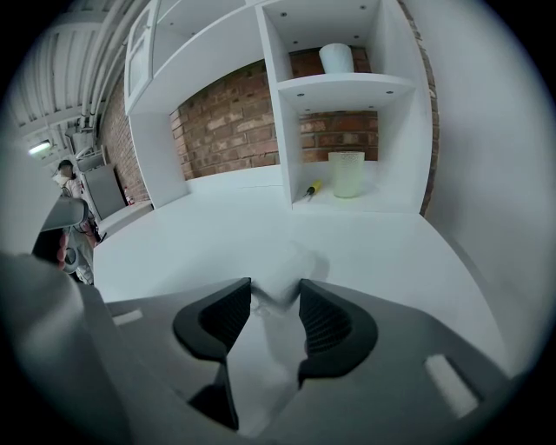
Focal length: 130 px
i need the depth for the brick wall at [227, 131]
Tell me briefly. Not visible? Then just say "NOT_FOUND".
Seen from the camera, the brick wall at [227, 131] lies at a depth of 558 mm.
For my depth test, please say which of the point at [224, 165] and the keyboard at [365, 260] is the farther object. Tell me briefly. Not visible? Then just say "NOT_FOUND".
NOT_FOUND
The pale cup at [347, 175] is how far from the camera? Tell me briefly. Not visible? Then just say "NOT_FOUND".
The pale cup at [347, 175] has a depth from the camera of 254 mm.
